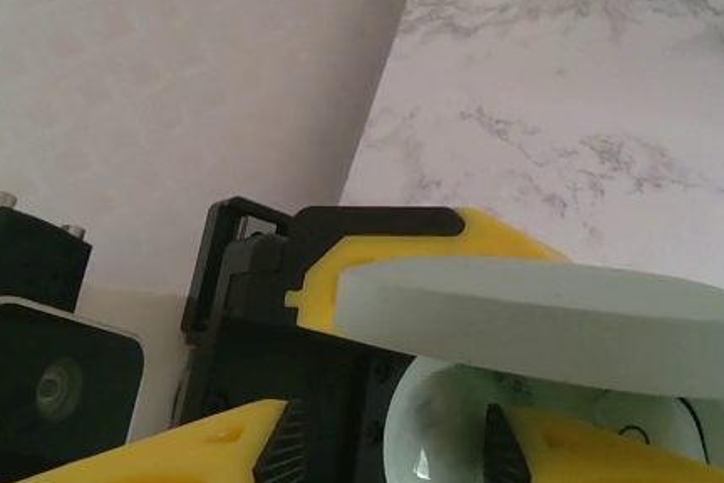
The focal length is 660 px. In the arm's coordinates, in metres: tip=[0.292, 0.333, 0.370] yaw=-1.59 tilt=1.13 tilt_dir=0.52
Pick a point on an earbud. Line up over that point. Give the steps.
Earbud: pixel (444, 458)
Spot straight below the gripper: (456, 428)
Error right in the image ≈ -0.003 m
Error up in the image ≈ -0.004 m
Image right, in the arm's axes = (cos(yaw), sin(yaw)) = (cos(-1.59), sin(-1.59)) = (-0.019, -1.000)
Image up, in the arm's axes = (-sin(yaw), cos(yaw)) = (1.000, -0.019)
Move = error right × image right + error up × image up = -0.003 × (-0.019, -1.000) + (-0.004) × (1.000, -0.019) = (-0.004, 0.003) m
Target = tip + move = (0.292, 0.333) + (-0.004, 0.003) = (0.288, 0.336) m
Length of the move = √((-0.004)² + 0.003²) = 0.005 m
Lined up to begin with (within 0.02 m)? 0.005 < 0.02, so yes
